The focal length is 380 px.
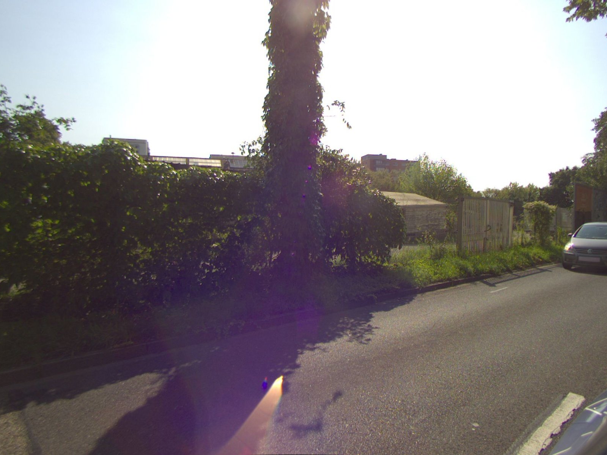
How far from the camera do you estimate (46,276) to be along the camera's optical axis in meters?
4.57

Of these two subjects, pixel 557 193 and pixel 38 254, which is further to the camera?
pixel 557 193

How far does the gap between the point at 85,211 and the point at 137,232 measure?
0.69 meters

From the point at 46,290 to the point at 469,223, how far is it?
38.6 feet

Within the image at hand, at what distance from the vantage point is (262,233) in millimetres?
7041

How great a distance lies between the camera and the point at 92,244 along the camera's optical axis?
16.2 feet

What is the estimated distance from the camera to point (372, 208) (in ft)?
29.5

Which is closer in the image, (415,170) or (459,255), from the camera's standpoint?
(459,255)

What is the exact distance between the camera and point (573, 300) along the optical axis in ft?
24.5

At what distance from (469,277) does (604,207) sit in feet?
71.1

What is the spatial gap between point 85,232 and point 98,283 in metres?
0.67

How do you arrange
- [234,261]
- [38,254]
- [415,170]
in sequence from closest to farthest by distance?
[38,254] < [234,261] < [415,170]

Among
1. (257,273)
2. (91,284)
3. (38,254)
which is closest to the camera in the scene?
(38,254)

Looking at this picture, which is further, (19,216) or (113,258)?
(113,258)

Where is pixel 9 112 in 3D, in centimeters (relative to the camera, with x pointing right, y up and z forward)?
(-323, 122, 406)

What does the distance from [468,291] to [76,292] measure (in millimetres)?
7533

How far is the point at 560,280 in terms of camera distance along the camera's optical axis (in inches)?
403

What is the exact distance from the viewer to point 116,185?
502cm

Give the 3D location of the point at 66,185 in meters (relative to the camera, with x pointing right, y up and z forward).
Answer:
(-2.92, 0.49, 4.57)

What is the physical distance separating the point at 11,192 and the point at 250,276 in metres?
3.76

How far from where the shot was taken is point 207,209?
6122 millimetres

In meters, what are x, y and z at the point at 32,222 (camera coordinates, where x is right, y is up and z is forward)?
(-3.29, 0.06, 4.51)

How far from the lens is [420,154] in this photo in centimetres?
3845
